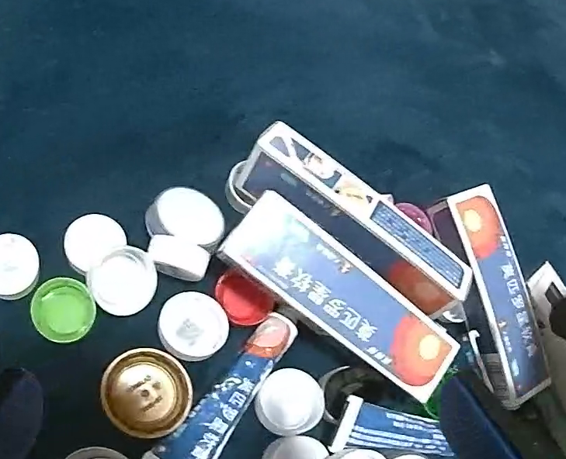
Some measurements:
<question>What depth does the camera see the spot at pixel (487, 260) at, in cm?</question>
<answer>Measured from the camera, the spot at pixel (487, 260) is 25.6cm away.</answer>
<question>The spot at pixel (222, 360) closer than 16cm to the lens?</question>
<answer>No.</answer>
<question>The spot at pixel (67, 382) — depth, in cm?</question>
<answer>From the lens, the spot at pixel (67, 382) is about 19.6cm away.</answer>
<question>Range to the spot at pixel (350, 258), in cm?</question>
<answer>From the viewpoint of this photo, the spot at pixel (350, 258) is 22.5cm away.</answer>
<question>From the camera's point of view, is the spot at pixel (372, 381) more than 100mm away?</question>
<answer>Yes.</answer>
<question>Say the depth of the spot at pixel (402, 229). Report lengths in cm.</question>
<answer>Seen from the camera, the spot at pixel (402, 229) lies at a depth of 23.4cm.</answer>
